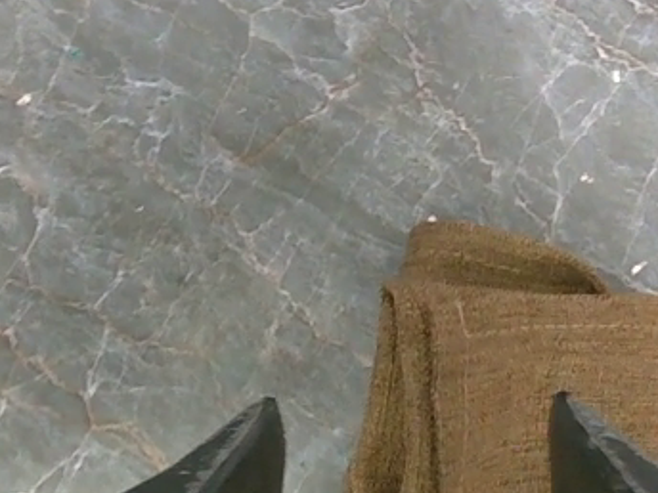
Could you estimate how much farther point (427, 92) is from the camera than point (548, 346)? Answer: 2.0 inches
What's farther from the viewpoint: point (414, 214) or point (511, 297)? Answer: point (414, 214)
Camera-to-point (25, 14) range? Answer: 9.6 inches
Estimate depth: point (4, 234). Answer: 9.1 inches
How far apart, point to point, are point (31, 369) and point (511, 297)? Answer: 5.0 inches
